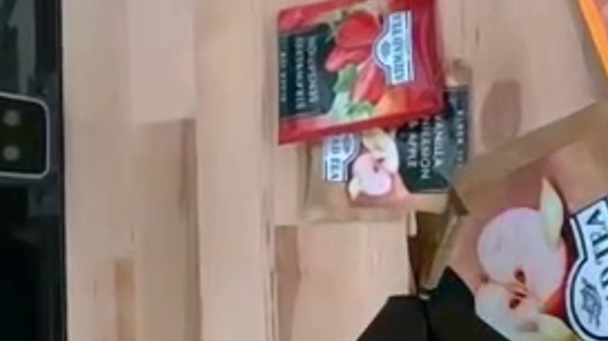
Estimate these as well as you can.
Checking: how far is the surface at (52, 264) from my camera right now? 16.2 inches
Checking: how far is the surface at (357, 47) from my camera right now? 12.2 inches
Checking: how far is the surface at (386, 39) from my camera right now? 12.0 inches
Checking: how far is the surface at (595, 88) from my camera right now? 10.4 inches
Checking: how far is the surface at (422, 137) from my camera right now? 11.6 inches
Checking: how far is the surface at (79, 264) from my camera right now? 15.8 inches
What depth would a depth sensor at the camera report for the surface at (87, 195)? 15.8 inches
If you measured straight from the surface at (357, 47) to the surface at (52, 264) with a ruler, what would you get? 8.6 inches
